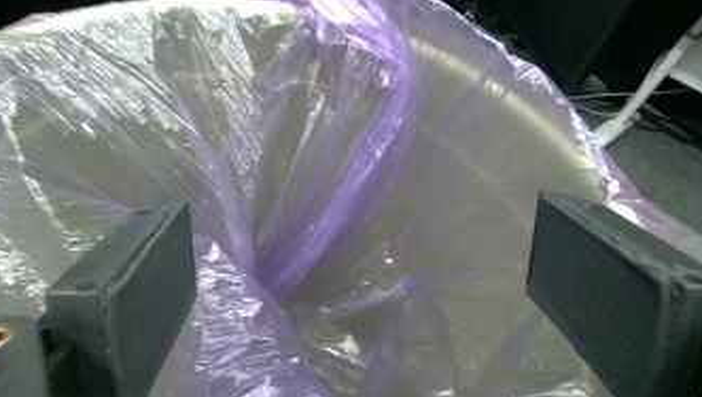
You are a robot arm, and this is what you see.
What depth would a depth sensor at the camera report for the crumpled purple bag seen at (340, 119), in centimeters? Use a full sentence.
The camera is separated from the crumpled purple bag seen at (340, 119) by 17.7 centimetres.
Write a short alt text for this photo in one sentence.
A gripper's two dark jaws hover over thin, see-through purple plastic gathered inside a round rim.
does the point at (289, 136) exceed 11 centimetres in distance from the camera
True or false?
true
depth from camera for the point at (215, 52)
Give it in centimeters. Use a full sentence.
The distance from the camera to the point at (215, 52) comes out to 16.8 centimetres.
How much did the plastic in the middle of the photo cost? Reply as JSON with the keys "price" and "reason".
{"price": null, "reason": "The photo doesn't show what the plastic cost, so I can't tell."}
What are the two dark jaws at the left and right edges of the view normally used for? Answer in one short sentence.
They are normally used for gripping and holding objects.
